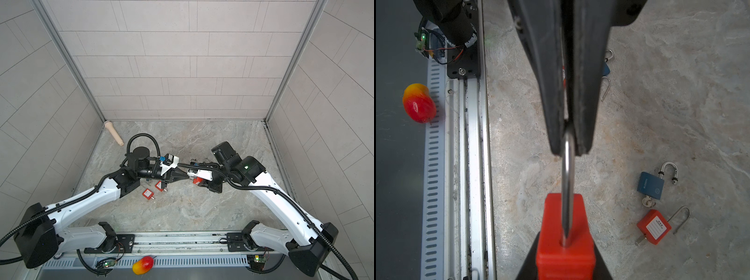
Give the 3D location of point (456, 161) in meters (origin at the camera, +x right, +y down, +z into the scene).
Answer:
(-0.221, 0.043, 0.321)

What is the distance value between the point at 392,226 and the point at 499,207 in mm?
201

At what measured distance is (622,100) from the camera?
376mm

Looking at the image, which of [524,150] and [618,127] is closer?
[524,150]

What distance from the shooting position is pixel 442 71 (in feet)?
1.220

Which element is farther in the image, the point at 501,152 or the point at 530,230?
the point at 501,152

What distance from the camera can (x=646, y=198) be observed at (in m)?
0.319

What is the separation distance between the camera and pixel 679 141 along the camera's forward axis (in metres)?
0.357

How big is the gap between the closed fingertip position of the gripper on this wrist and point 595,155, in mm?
260

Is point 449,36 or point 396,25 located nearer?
point 449,36

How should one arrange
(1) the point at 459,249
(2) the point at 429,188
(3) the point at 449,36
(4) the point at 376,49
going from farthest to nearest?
(4) the point at 376,49, (3) the point at 449,36, (2) the point at 429,188, (1) the point at 459,249

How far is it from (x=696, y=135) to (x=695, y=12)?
325 millimetres

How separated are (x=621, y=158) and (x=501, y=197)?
0.261 metres

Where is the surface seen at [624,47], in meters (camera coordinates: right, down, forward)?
(0.152, -0.214, 0.414)

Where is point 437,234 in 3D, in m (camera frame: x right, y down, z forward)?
(-0.238, 0.168, 0.282)

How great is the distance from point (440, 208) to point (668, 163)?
1.555ft

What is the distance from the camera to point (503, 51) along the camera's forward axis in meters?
0.398

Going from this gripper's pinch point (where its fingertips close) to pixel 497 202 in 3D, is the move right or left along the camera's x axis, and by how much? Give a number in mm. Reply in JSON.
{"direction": "left", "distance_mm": 128}

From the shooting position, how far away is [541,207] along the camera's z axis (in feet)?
1.009

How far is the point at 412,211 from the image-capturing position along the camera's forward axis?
29.1cm

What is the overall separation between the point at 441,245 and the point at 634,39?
1.981ft

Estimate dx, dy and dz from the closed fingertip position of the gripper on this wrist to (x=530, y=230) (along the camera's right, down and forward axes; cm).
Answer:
(-6.0, 10.9, 20.5)

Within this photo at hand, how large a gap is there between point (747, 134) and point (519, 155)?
20.12 inches

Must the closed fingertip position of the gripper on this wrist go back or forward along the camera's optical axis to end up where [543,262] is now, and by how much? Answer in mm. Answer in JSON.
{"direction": "back", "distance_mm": 38}

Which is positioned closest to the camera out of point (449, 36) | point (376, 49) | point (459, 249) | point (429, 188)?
point (459, 249)

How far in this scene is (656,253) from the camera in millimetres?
296

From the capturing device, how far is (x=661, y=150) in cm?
34.9
